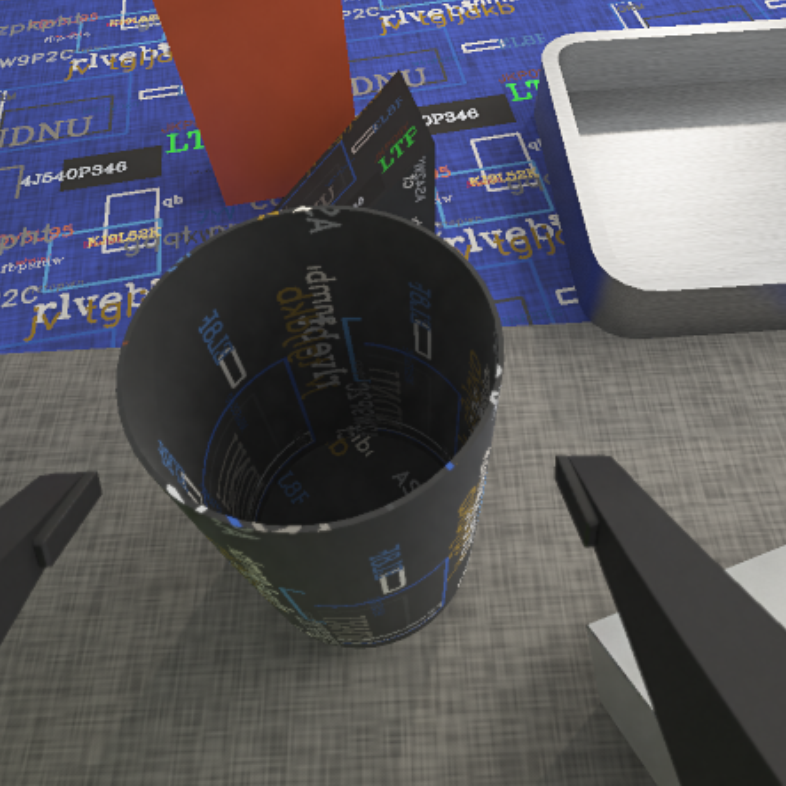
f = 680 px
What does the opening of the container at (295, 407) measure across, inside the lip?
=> ~71 millimeters.
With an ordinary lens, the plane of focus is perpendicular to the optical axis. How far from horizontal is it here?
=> ~30 deg.
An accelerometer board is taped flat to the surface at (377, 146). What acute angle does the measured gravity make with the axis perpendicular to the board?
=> ~42 deg.
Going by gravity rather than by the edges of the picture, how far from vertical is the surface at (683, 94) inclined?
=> ~90 deg.
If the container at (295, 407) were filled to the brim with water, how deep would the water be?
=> ~109 millimeters.
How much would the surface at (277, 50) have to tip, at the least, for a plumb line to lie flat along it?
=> ~0 deg.
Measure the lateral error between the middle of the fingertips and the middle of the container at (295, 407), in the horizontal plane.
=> ~34 millimeters.
